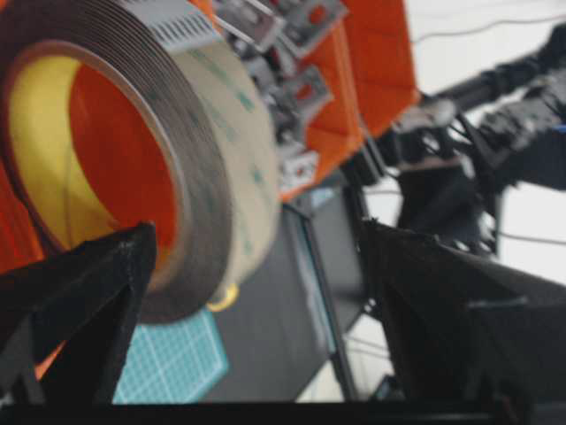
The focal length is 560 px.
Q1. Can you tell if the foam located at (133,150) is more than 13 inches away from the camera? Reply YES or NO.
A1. NO.

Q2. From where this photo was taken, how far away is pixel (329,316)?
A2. ~32.7 inches.

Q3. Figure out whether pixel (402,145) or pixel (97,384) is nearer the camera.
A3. Pixel (97,384).

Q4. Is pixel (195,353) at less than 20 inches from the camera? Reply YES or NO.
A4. NO.

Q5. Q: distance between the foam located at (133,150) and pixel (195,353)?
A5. ~16.6 inches.

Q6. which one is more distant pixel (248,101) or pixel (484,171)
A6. Pixel (484,171).

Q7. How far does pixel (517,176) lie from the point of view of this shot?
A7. ~17.0 inches.

